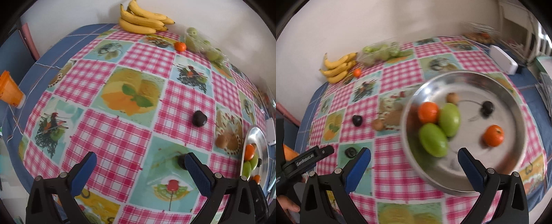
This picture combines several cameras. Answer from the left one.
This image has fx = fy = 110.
### how far is it the checked tablecloth near column 110, row 134 to the small dark fruit near column 180, row 162
Best guess: 122 millimetres.

### is the spot at column 109, row 164 further away than 200 millimetres from cam
True or false?
False

### How much distance separates the camera from the little brown fruit near column 222, row 141?
That's 149 millimetres.

### Between the spot at column 81, row 42 and the checked tablecloth near column 110, row 134, what's closest to the camera?
The checked tablecloth near column 110, row 134 is nearer.

### I'm wondering how far the little brown fruit near column 222, row 141 is from the spot at column 81, row 42.
519 millimetres

